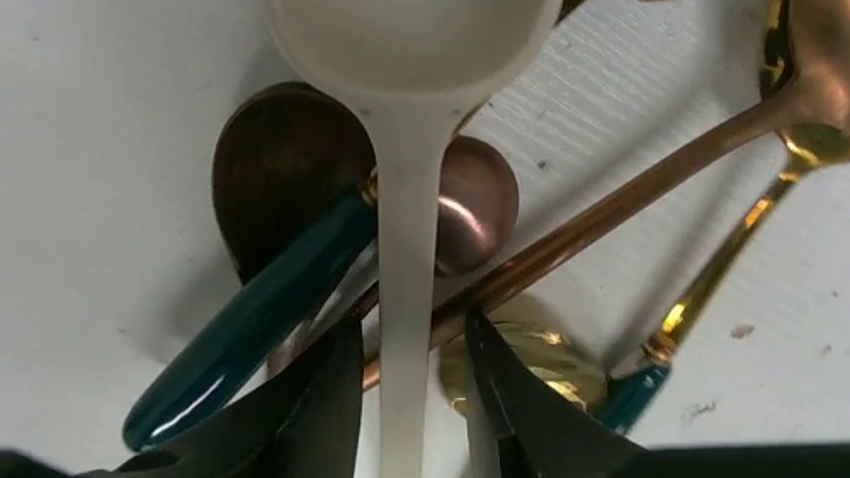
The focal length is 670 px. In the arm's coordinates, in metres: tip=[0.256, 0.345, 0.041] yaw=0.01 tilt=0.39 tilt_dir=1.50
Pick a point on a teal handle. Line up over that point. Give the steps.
Teal handle: at (216, 364)
Spot straight below the gripper: (413, 330)
Error right in the image: about -0.039 m
Error up in the image: about 0.002 m
Image right, in the arm's axes = (cos(yaw), sin(yaw)) = (cos(0.01), sin(0.01)) = (1.000, 0.010)
Image up, in the arm's axes = (-sin(yaw), cos(yaw)) = (-0.010, 1.000)
Move = error right * image right + error up * image up = -0.039 * (1.000, 0.010) + 0.002 * (-0.010, 1.000) = (-0.039, 0.002) m
Target = tip + move = (0.256, 0.345) + (-0.039, 0.002) = (0.217, 0.347) m
Distance to move = sqrt((-0.039)^2 + 0.002^2) = 0.039 m
Lined up to begin with (within 0.02 m)? 0.039 >= 0.02, so no
